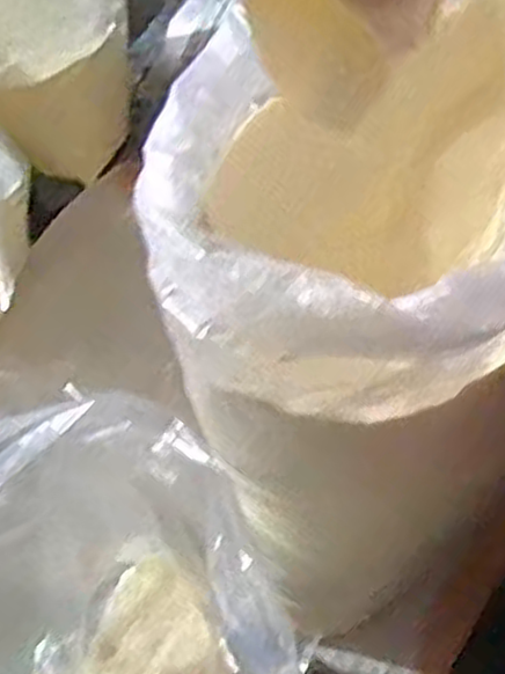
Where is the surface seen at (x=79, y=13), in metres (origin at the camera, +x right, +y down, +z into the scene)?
(-0.208, -0.396, 1.114)

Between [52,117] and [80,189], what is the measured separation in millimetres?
92

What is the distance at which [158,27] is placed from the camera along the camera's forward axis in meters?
1.324

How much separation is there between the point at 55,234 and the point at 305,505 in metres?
0.597

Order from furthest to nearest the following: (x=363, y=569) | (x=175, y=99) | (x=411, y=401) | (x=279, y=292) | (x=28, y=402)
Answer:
1. (x=28, y=402)
2. (x=363, y=569)
3. (x=175, y=99)
4. (x=411, y=401)
5. (x=279, y=292)

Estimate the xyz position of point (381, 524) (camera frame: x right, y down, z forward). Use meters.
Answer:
(0.118, 0.172, 0.704)

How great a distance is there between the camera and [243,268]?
0.431m

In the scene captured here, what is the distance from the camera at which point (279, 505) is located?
67.3cm

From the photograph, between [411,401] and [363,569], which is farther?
[363,569]

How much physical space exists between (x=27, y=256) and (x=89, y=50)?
27.7 centimetres

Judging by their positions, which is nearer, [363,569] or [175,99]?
[175,99]

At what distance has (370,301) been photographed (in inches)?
15.85

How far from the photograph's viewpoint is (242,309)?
0.434 meters

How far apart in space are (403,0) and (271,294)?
0.556 feet

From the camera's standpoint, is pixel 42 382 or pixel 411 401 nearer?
pixel 411 401

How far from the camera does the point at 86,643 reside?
0.646 meters

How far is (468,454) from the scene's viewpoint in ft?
2.424

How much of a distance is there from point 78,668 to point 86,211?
686 mm

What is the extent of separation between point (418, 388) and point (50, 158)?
0.793m

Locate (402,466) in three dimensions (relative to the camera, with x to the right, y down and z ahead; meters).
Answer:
(0.139, 0.120, 0.719)

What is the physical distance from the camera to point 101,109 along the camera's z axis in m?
1.182

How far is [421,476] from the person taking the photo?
72.6cm

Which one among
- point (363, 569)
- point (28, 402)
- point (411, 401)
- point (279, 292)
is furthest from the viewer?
point (28, 402)
